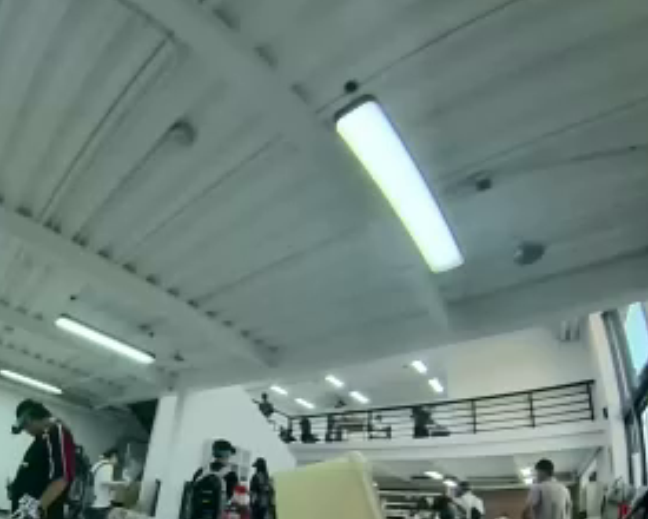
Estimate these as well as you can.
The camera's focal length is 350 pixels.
the spot at x=86, y=329 range from camera	286 centimetres
depth at the spot at x=439, y=112	189 centimetres
further back: the spot at x=345, y=57 or the spot at x=326, y=206	The spot at x=326, y=206
range to the spot at x=1, y=288	274 centimetres
the spot at x=38, y=227 distance from viewpoint	211 centimetres
